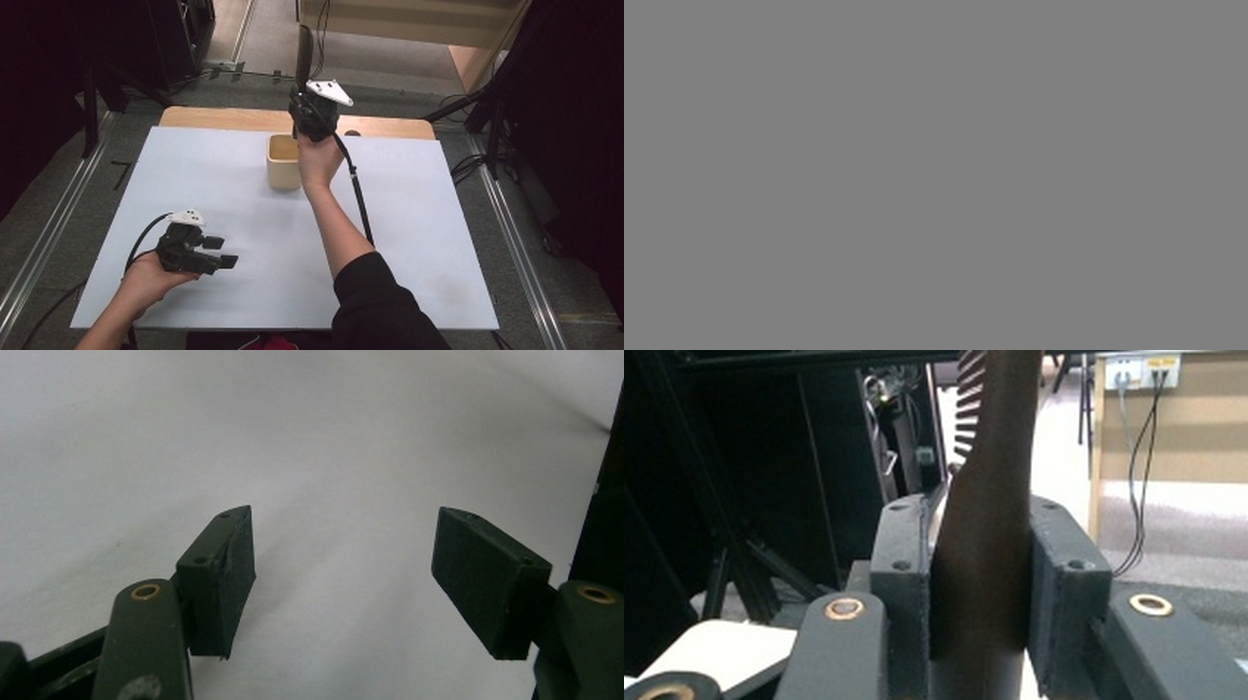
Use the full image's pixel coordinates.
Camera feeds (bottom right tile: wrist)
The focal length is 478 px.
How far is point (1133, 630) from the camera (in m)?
0.07
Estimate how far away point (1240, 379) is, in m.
1.15
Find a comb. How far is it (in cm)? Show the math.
Pixel: (988, 482)
Endpoints: (937, 544), (1028, 549)
Size in the image = √((1028 - 937)² + (549 - 544)²) = 91 px
Physical size ≈ 1.8 cm
Distance from the camera = focal length × physical size / size in the image = 478 × 1.8 / 91 = 9.5 cm
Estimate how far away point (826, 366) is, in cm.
101.3
